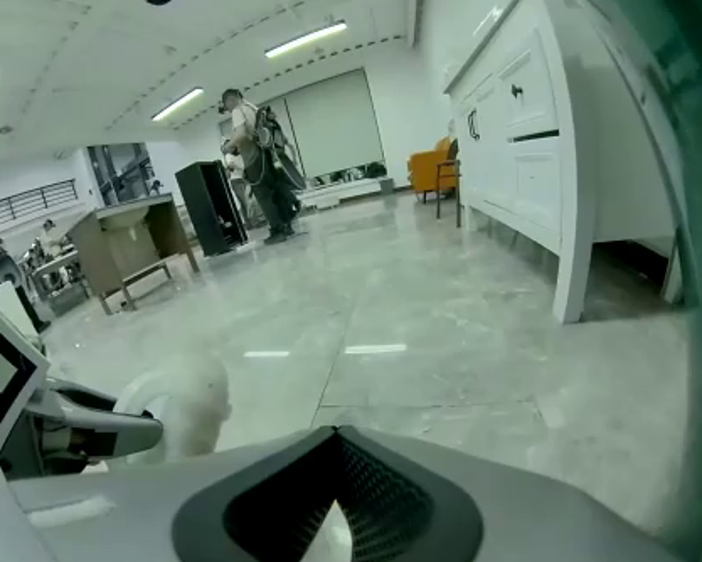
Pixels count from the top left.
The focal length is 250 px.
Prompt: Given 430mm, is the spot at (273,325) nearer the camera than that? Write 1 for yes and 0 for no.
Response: 0

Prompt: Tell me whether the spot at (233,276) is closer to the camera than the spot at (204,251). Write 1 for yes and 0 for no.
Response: 1

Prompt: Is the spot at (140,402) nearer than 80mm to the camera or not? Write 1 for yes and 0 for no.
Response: 0

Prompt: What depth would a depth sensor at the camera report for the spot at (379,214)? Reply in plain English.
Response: From the viewpoint of this photo, the spot at (379,214) is 2534mm away.

